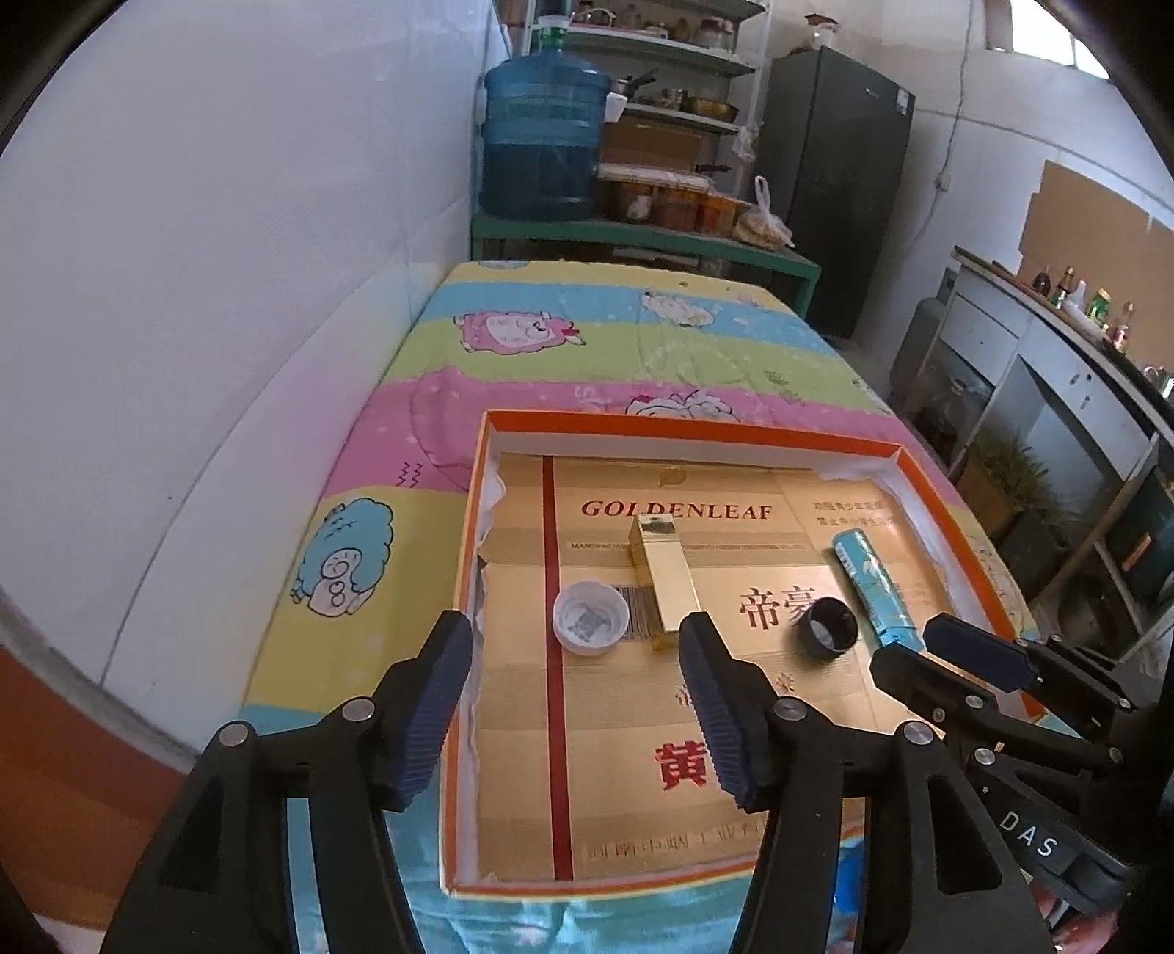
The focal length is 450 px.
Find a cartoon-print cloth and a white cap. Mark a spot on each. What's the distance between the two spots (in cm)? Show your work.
Cartoon-print cloth: at (569, 336), depth ≈ 40.4 cm
White cap: at (593, 617), depth ≈ 18.0 cm
Gap across the image ≈ 20.4 cm
Depth gap = 40.4 - 18.0 = 22.4 cm
Total distance = sqrt(gap across the image^2 + depth gap^2) = sqrt(20.4^2 + 22.4^2) = 30.3 cm
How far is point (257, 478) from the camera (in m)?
0.172
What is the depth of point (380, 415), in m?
0.292
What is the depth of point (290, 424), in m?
0.203
